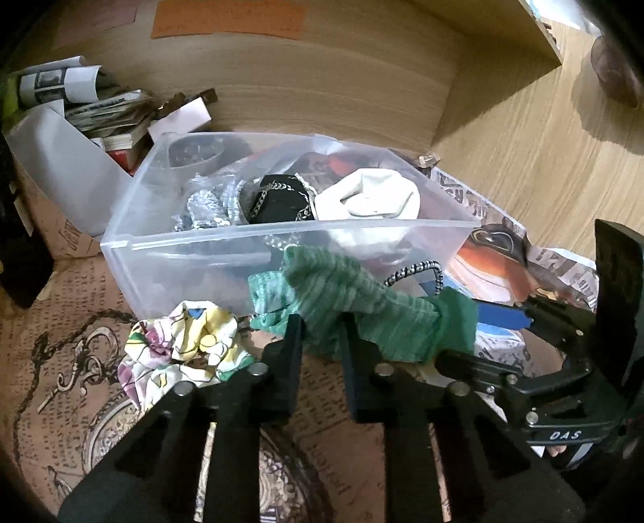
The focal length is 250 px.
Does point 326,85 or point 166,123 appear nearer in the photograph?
point 166,123

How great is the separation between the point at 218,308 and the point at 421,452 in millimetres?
119

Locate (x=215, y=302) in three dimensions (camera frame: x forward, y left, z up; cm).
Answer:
(13.1, 6.1, -2.4)

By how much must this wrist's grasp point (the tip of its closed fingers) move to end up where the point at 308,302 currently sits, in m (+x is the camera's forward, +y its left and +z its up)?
(-0.024, 0.005, 0.017)

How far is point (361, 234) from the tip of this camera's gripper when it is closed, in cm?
5.3

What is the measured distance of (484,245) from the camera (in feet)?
0.964

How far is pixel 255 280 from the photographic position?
0.125 metres

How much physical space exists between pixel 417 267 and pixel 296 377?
124 millimetres

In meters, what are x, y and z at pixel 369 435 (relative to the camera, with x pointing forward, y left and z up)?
(0.109, -0.026, -0.096)

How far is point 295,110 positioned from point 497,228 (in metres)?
0.386

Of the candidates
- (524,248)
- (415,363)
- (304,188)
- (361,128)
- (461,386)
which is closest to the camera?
(461,386)

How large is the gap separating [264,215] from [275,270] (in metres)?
0.058

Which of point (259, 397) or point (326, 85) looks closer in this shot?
point (259, 397)

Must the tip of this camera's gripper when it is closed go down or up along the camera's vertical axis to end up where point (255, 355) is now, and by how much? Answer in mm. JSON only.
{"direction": "down", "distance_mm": 23}

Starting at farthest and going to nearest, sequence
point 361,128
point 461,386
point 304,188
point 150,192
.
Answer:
point 361,128 > point 304,188 > point 150,192 > point 461,386

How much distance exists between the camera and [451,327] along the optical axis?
0.140 metres

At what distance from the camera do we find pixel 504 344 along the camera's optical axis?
0.164 m

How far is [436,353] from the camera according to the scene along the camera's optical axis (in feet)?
0.444

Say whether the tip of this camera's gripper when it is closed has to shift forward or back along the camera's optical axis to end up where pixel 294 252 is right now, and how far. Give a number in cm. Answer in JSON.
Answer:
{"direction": "back", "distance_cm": 2.7}

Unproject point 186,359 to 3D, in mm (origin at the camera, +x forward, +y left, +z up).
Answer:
(114, 74, -55)

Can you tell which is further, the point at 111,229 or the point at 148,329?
the point at 148,329

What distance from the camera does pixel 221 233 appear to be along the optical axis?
0.097 meters

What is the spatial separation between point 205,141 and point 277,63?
0.588 feet

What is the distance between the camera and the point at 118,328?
0.121 meters

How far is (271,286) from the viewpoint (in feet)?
0.398

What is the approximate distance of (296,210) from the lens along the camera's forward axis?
0.577ft

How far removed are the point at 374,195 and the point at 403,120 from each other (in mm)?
308
